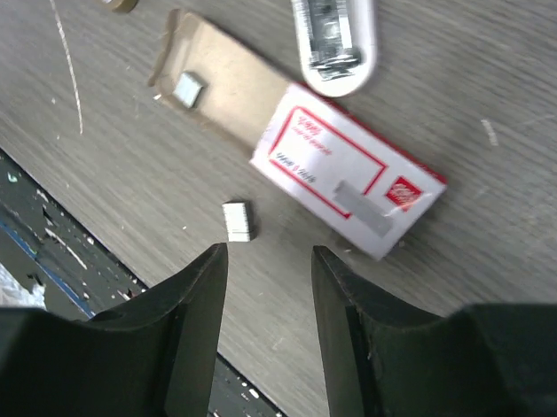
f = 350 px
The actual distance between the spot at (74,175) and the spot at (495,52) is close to 9.5 in.
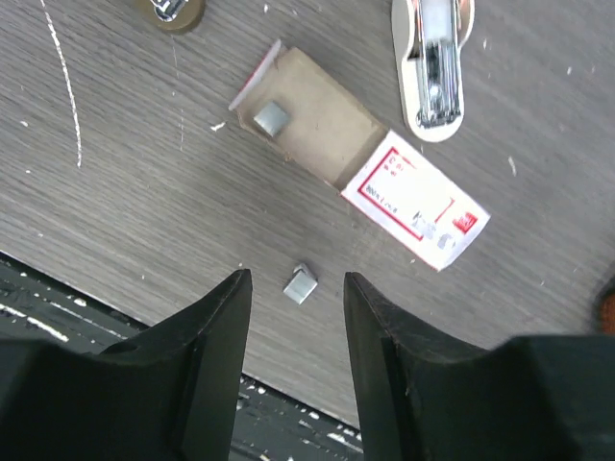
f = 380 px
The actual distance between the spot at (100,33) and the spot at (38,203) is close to 3.5 in.
